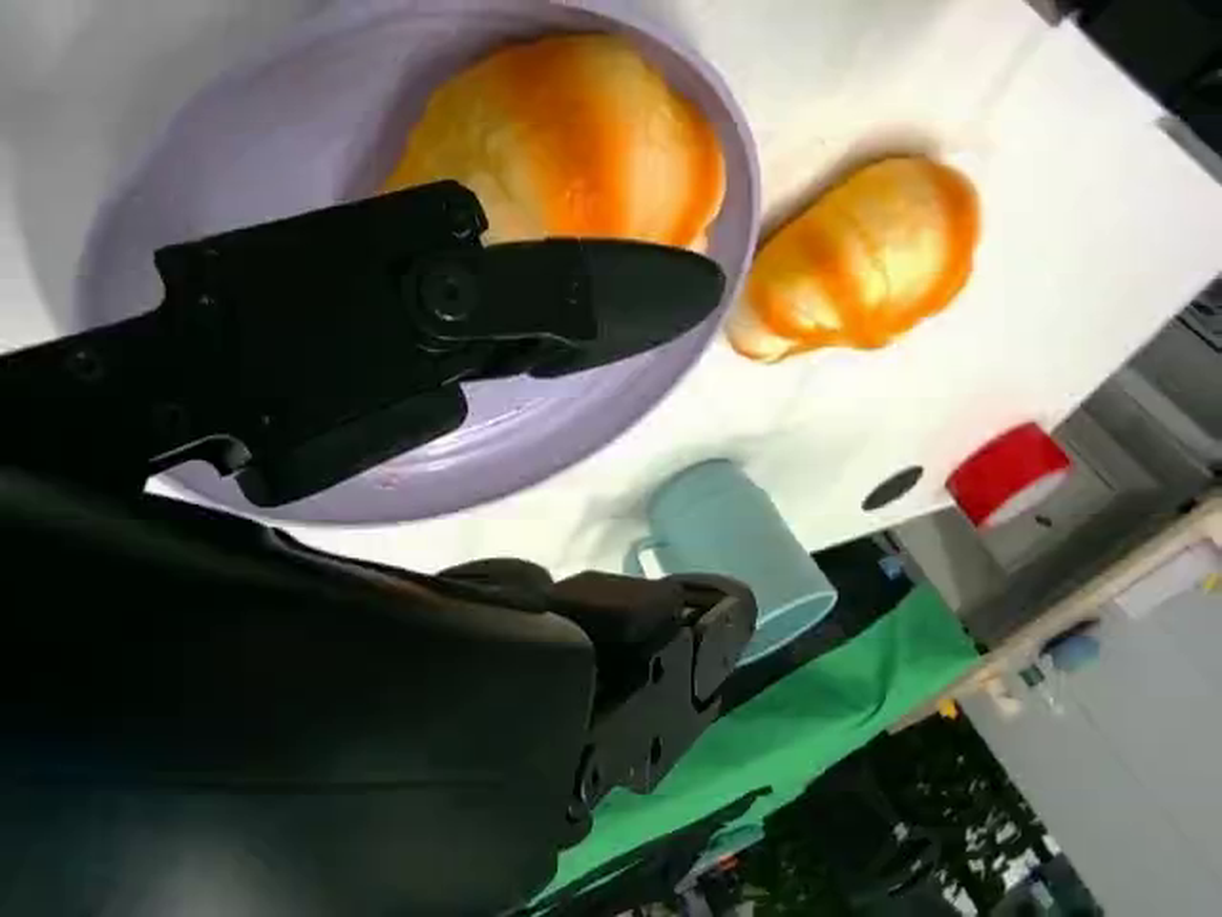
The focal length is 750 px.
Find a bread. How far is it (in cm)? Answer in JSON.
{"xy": [566, 136], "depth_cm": 17.1}
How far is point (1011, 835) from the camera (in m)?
3.835
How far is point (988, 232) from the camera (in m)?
0.365
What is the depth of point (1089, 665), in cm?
203.8
